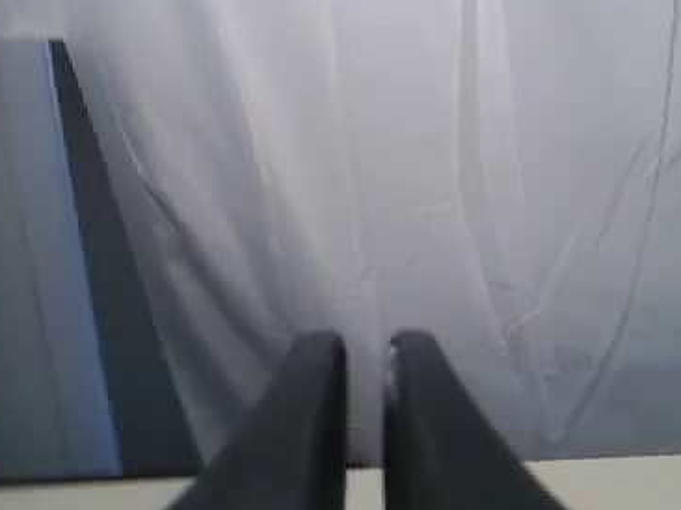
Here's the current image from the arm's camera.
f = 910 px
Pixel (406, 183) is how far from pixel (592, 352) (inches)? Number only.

9

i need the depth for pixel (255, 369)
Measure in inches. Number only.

38

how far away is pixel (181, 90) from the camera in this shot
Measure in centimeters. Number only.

83

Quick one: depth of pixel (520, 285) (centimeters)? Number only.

85

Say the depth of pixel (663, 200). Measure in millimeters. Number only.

805

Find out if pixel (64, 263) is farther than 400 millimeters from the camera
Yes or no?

yes

